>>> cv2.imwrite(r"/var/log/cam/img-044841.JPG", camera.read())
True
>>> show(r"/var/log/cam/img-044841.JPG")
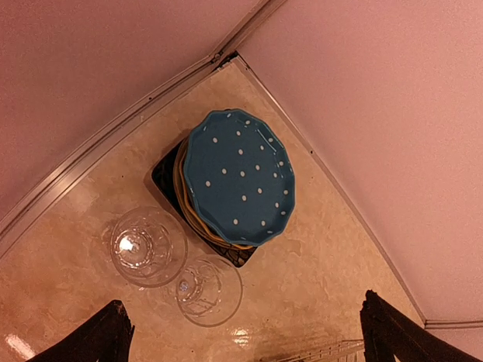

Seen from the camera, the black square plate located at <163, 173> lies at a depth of 36 centimetres.
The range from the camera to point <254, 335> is 40 centimetres.
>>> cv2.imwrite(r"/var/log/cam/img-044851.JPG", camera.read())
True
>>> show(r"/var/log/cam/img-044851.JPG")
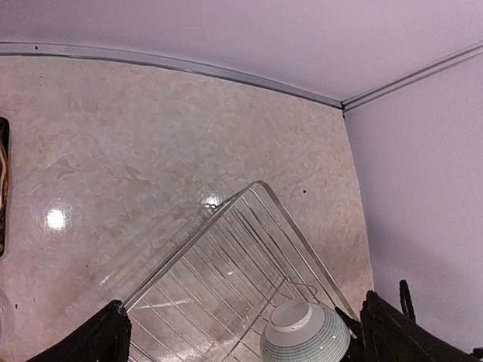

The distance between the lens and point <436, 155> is 66 centimetres.
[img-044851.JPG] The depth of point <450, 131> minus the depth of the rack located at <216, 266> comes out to 16 centimetres.
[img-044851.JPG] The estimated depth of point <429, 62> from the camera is 62 centimetres.
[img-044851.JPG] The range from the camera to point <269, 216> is 55 centimetres.
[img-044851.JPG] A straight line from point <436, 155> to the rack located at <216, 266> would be 68 centimetres long.
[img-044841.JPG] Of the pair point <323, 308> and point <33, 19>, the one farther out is point <323, 308>.
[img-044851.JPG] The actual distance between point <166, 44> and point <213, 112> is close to 16 centimetres.
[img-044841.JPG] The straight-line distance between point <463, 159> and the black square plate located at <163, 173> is 55 centimetres.
